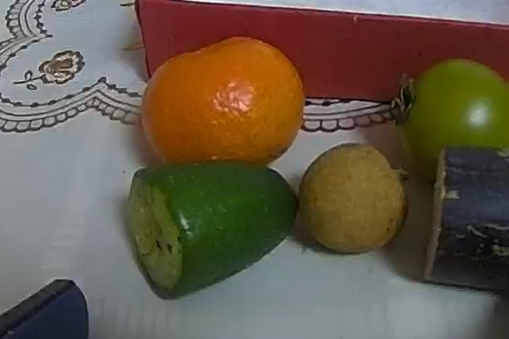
which direction does the small yellow fruit at (354, 199) need to be dragged to reach the green tomato at (459, 104), right or left?
Right

Is the 1.4 cm finger gap too small to fit the small yellow fruit at (354, 199)? Answer yes or no.
Yes

To put the small yellow fruit at (354, 199) at the green tomato at (459, 104), which way in the frame must it move? Answer with up or down.
Up

